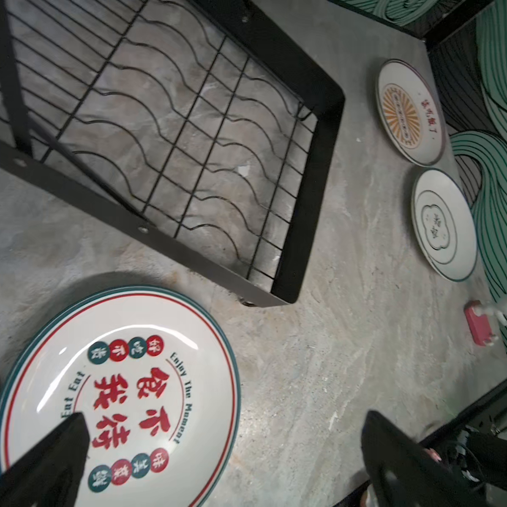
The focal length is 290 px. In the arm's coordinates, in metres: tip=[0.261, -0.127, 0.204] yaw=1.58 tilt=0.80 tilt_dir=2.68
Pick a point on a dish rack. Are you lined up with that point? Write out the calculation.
Dish rack: at (159, 110)
Going straight down, the gripper lands at: (134, 365)
Error right in the image ≈ 0.007 m
Error up in the image ≈ 0.246 m
Image right, in the arm's axes = (cos(yaw), sin(yaw)) = (cos(1.58), sin(1.58)) = (-0.009, 1.000)
Image up, in the arm's axes = (-sin(yaw), cos(yaw)) = (-1.000, -0.009)
Move = error right × image right + error up × image up = 0.007 × (-0.009, 1.000) + 0.246 × (-1.000, -0.009) = (-0.246, 0.005) m
Goal = tip + move = (0.261, -0.127) + (-0.246, 0.005) = (0.015, -0.122) m
Distance to move = √((-0.246)² + 0.005²) = 0.246 m
Lined up (within 0.02 m)? 0.246 ≥ 0.02, so no
